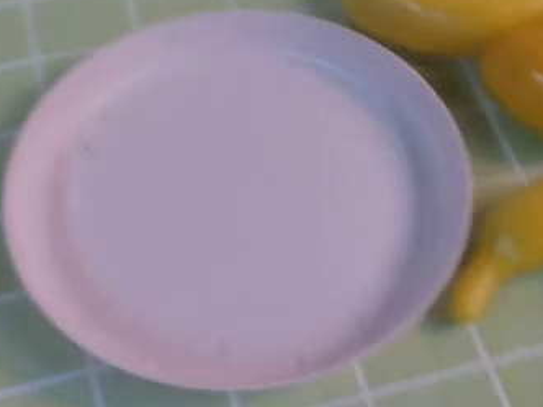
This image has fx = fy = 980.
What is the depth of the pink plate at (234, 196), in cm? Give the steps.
Physical span: about 18.9 cm
Edges: (2, 201), (471, 201)
Span in the image = 471 - 2 = 469 px
Distance = focal length * physical span / span in the image = 980 * 18.9 / 469 = 39.5 cm
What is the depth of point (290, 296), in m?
0.391
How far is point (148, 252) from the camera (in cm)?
40.1
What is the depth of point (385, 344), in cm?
36.4
